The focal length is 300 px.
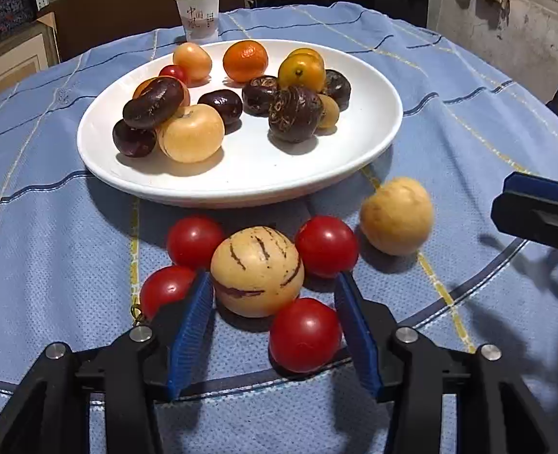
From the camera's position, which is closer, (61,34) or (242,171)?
(242,171)

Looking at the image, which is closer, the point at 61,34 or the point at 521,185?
the point at 521,185

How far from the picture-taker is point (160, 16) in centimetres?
92.4

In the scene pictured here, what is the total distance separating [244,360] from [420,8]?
1827mm

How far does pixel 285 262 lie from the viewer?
120mm

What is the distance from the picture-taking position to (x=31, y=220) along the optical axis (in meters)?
0.170

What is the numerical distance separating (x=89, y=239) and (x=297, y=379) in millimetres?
147

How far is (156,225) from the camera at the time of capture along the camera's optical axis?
0.557 feet

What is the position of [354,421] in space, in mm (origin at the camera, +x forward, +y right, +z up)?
(105, 33, -84)

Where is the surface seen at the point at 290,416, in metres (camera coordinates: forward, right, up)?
(0.108, 0.005, -0.081)

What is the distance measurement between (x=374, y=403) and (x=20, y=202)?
28.6cm

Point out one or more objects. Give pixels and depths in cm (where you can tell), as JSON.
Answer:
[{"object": "white plate", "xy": [247, 181]}, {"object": "striped pepino melon", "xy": [257, 270], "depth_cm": 11.6}]

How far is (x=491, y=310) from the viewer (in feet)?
0.432

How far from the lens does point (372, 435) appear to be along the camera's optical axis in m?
0.100

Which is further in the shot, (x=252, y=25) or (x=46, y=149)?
(x=252, y=25)

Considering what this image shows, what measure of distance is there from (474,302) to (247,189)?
5.39 inches

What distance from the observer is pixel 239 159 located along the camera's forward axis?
0.195 m

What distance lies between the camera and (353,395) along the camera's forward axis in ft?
0.370
